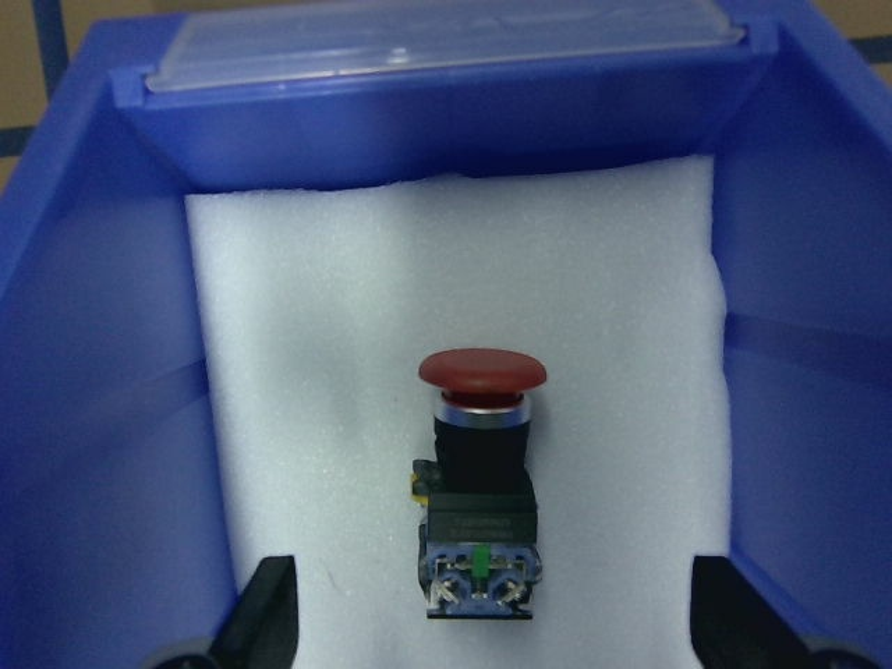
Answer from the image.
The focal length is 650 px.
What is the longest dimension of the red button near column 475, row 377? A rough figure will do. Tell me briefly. About 4 centimetres, I think.
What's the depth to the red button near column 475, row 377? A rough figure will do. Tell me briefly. The camera is 18 centimetres from the red button near column 475, row 377.
